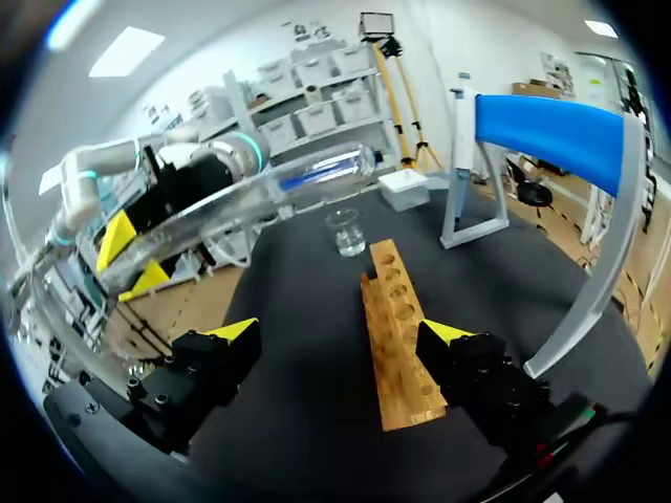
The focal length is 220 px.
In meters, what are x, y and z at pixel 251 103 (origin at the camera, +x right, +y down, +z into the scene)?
(-0.721, -1.149, 1.426)

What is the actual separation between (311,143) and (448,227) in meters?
2.12

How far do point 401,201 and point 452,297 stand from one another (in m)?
0.31

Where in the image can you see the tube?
(261, 194)

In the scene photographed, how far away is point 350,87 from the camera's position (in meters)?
1.31

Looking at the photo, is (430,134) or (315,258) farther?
(430,134)

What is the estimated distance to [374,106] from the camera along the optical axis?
186.2cm

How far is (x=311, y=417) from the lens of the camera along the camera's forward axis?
20.9cm

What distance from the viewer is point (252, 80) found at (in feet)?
5.50

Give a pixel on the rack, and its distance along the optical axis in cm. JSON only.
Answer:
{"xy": [395, 334], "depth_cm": 19.2}

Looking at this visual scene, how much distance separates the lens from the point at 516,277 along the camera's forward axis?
10.61 inches

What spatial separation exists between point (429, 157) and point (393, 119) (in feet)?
2.85

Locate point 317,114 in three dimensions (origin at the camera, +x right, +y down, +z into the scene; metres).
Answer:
(-0.172, -0.986, 1.470)

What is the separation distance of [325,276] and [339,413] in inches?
10.71

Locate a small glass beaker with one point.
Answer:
(345, 234)

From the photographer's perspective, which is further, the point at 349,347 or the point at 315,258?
the point at 315,258

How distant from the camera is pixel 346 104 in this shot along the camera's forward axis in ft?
4.87

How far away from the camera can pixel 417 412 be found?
0.12 m

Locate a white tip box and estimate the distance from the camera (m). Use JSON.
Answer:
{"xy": [405, 190], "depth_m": 0.527}

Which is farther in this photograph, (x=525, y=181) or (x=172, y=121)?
(x=172, y=121)

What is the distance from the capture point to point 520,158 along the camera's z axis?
1.42 metres
